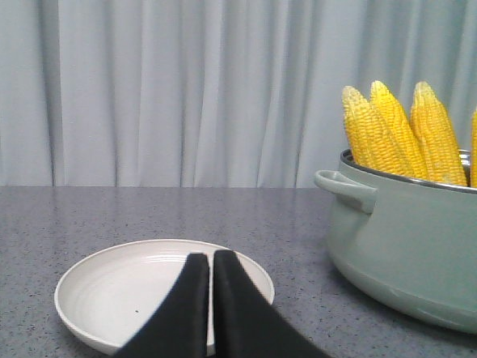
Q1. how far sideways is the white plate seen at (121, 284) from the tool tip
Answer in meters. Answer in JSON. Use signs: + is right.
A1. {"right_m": -0.086}

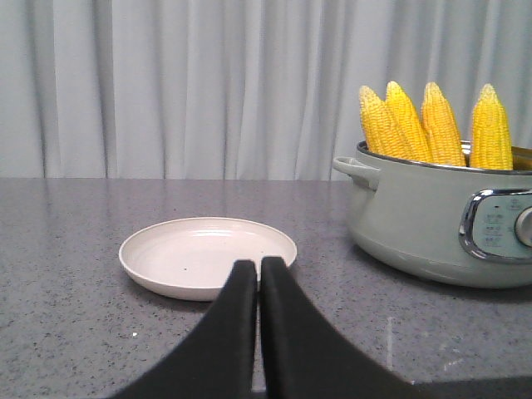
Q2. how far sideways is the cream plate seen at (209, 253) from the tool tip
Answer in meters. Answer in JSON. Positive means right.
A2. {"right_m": -0.055}

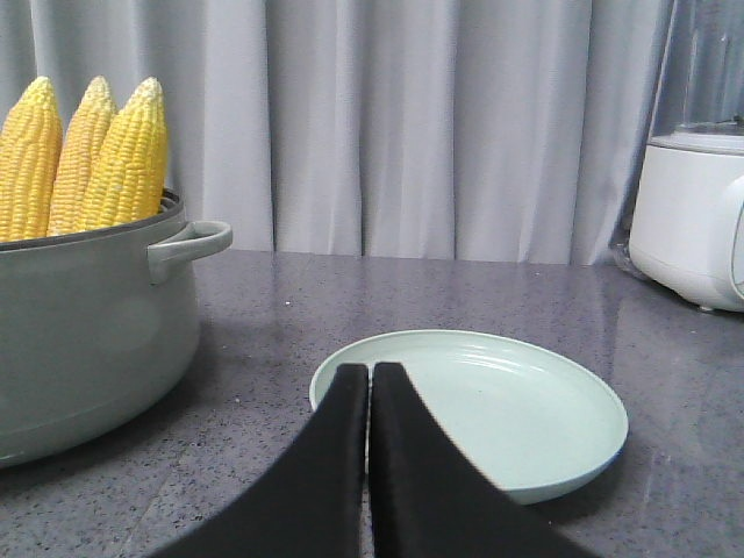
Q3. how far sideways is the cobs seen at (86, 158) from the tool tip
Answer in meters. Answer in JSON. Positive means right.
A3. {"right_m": -0.210}

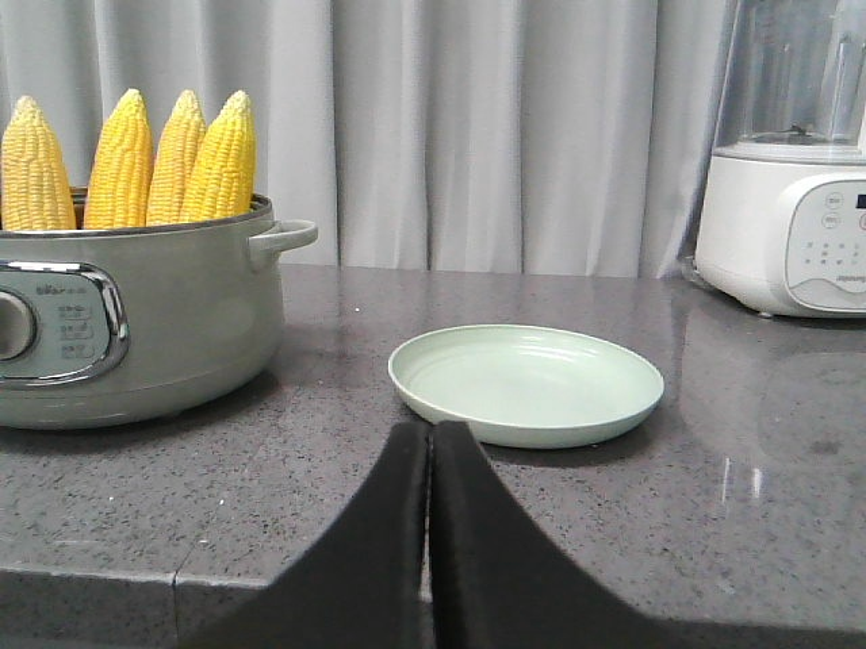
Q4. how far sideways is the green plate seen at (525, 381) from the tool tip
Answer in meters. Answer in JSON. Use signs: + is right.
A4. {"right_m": 0.075}

